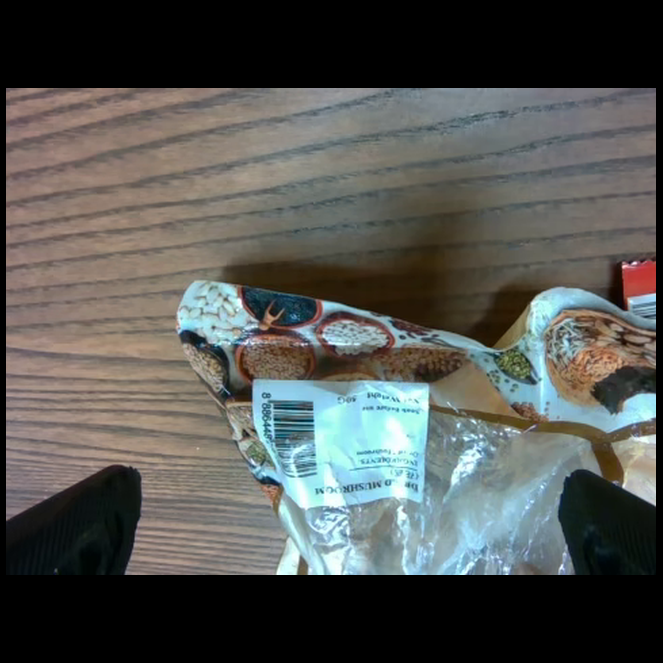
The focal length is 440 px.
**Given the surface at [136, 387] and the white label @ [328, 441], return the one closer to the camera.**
The white label @ [328, 441]

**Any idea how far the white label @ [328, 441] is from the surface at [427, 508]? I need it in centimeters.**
Roughly 3.6 centimetres

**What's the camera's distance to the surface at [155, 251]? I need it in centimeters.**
Roughly 15.2 centimetres

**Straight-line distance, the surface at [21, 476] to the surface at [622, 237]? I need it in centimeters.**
Roughly 25.0 centimetres

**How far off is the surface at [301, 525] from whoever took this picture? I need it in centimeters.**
Roughly 13.7 centimetres

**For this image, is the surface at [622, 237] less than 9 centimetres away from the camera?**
No

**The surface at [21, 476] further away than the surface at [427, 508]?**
Yes

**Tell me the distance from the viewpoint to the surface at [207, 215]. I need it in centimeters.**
Roughly 14.5 centimetres

